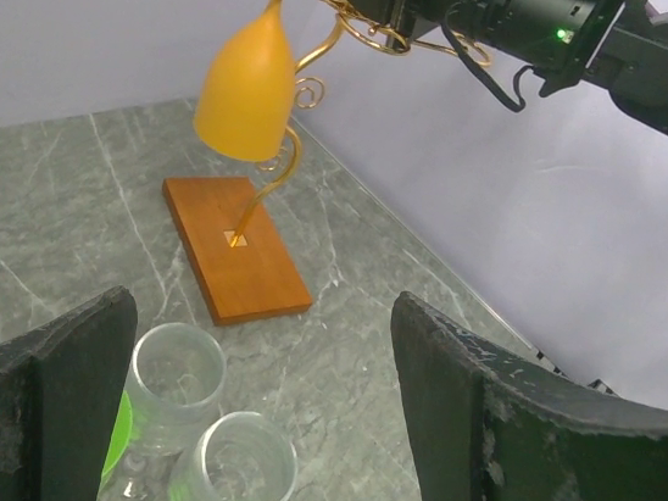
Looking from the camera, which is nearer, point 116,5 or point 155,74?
point 116,5

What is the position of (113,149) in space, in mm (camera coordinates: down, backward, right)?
(-133, -665, -290)

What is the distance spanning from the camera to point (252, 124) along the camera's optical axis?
0.426 metres

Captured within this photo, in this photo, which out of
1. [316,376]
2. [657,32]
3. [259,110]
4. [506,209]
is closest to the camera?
[657,32]

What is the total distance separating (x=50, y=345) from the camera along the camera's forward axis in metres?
0.094

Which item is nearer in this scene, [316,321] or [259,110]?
[259,110]

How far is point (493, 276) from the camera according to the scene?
0.832 m

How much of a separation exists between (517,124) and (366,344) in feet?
1.203

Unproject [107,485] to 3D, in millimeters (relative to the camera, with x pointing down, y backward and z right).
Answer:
(190, -412, -183)

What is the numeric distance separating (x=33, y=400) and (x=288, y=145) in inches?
30.86

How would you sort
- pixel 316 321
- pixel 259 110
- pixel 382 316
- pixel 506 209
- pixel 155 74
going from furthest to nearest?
1. pixel 506 209
2. pixel 155 74
3. pixel 382 316
4. pixel 316 321
5. pixel 259 110

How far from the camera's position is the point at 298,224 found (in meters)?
0.727

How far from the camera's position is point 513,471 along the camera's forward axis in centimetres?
7.3

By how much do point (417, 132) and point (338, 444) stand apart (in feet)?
1.635

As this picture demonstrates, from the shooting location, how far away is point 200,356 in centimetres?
33.6

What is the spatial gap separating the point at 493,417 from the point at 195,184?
0.623 meters

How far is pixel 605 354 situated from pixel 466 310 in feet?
0.651

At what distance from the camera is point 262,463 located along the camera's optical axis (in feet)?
1.040

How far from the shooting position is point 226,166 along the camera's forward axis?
0.741m

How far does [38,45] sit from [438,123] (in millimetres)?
553

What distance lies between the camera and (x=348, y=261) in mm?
724

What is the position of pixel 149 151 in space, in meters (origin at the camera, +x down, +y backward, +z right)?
(-0.134, -0.691, -0.251)

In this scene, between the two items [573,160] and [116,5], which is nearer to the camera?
[116,5]
